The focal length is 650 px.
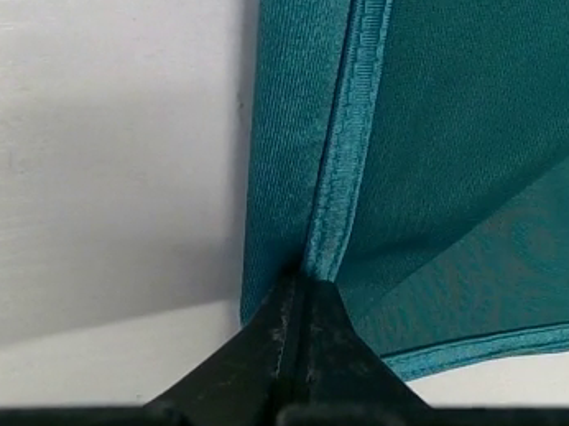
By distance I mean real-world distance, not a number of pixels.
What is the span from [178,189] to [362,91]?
4.3cm

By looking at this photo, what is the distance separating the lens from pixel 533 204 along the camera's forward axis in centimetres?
16.0

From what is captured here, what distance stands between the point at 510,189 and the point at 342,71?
58 millimetres

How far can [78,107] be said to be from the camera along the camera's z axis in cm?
12.1

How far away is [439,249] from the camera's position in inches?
6.29

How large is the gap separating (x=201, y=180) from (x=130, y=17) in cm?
3.6

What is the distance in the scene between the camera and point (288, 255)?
0.145m

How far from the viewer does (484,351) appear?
0.183 m

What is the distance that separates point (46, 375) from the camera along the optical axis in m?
0.154

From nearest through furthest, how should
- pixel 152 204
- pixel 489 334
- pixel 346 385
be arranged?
pixel 346 385
pixel 152 204
pixel 489 334

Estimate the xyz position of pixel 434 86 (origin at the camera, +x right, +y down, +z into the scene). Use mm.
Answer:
(32, -27, 134)

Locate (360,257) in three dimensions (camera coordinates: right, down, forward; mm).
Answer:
(18, 11, 153)

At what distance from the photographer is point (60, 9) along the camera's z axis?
11.1 cm

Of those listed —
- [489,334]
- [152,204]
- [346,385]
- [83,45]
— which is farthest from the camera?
[489,334]

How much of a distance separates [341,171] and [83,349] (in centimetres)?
7.3

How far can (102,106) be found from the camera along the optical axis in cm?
12.1

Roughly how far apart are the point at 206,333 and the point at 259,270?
0.080ft

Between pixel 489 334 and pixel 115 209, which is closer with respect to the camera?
pixel 115 209

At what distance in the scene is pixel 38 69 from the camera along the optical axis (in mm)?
115

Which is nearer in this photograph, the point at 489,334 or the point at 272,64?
the point at 272,64

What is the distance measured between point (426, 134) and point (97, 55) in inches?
2.71

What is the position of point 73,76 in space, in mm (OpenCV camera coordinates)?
(-37, -24, 117)

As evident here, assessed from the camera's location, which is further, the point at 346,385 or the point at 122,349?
the point at 122,349
